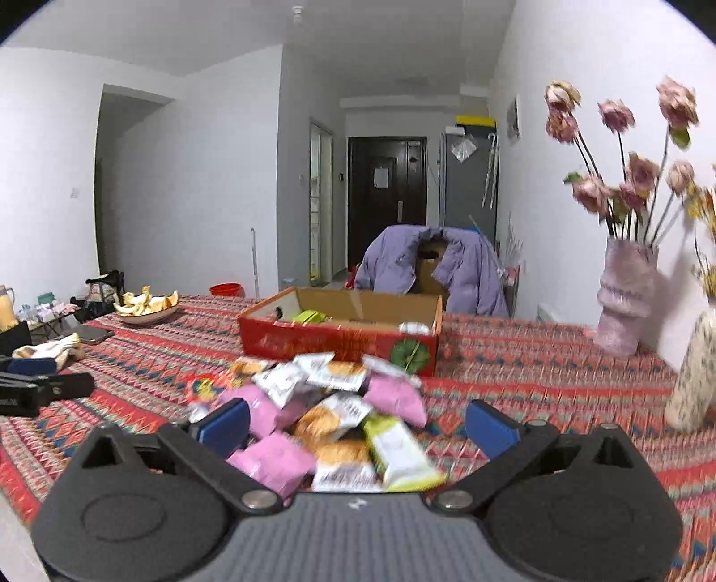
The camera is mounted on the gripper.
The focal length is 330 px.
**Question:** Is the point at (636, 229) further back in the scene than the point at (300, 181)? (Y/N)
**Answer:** N

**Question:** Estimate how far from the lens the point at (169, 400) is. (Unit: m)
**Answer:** 0.40 m

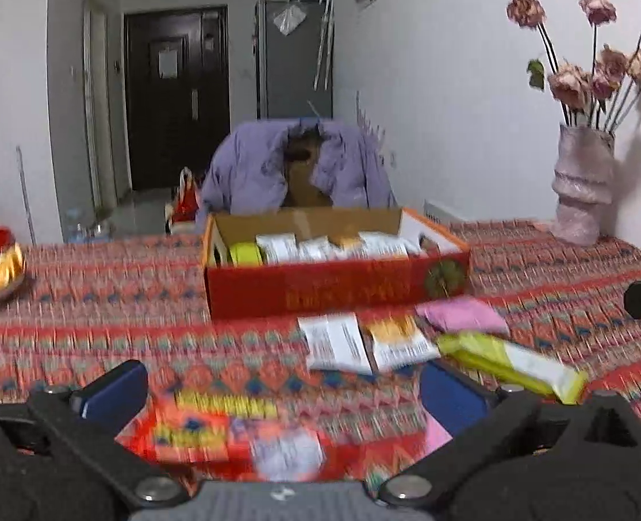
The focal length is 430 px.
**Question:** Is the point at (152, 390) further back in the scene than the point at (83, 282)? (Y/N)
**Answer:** N

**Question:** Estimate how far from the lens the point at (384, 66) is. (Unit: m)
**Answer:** 2.07 m

